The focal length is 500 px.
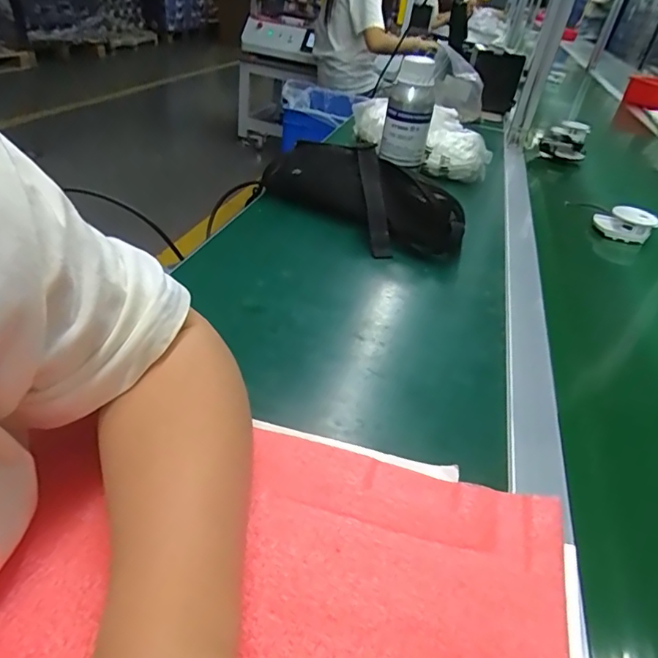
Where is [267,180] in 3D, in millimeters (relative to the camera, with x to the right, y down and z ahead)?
(-89, -215, 718)

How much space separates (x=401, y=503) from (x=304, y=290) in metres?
0.27

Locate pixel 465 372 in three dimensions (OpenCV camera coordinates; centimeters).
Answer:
(11.9, 3.8, 43.1)

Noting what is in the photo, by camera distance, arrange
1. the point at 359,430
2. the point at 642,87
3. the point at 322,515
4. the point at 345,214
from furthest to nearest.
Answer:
the point at 642,87 > the point at 345,214 > the point at 359,430 > the point at 322,515

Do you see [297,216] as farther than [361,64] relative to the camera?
No

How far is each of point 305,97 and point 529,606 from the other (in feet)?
6.83

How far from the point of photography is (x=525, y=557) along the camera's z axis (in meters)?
0.28

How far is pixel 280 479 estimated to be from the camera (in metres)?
0.31

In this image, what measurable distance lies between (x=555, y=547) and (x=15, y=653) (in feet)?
0.90

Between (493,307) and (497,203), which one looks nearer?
(493,307)

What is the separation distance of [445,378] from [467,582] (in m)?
0.19

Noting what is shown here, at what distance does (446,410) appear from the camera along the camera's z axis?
0.39 meters

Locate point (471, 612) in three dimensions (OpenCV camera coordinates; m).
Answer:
(0.072, 0.144, 0.250)

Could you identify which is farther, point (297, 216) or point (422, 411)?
point (297, 216)

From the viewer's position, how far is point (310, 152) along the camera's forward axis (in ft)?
2.22

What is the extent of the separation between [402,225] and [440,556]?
0.44 m

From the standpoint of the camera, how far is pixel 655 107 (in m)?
1.67

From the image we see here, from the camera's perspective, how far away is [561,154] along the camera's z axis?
42.30 inches

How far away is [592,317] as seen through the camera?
2.620 feet

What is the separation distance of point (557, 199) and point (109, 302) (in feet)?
3.47

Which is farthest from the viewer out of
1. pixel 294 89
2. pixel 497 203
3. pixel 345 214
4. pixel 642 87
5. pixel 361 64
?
pixel 361 64

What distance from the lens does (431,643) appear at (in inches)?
9.37

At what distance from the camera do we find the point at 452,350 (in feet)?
1.49
